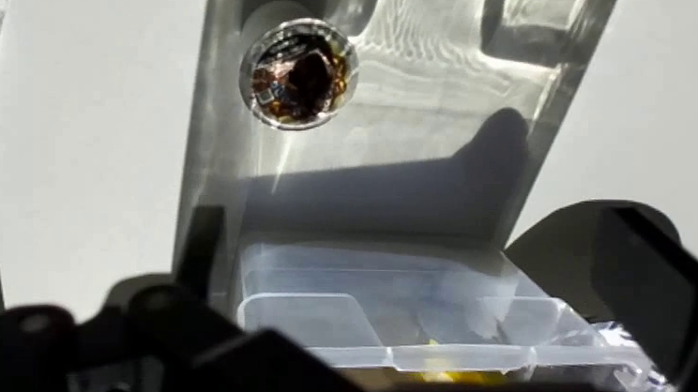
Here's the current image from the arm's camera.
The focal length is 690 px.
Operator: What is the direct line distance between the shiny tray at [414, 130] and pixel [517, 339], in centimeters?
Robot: approx. 11.4 centimetres
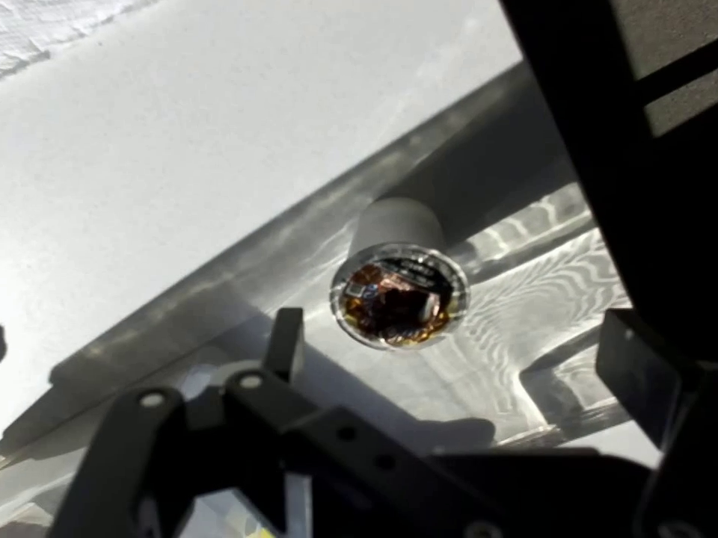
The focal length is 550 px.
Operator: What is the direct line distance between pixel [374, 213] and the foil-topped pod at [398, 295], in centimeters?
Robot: approx. 3.6 centimetres
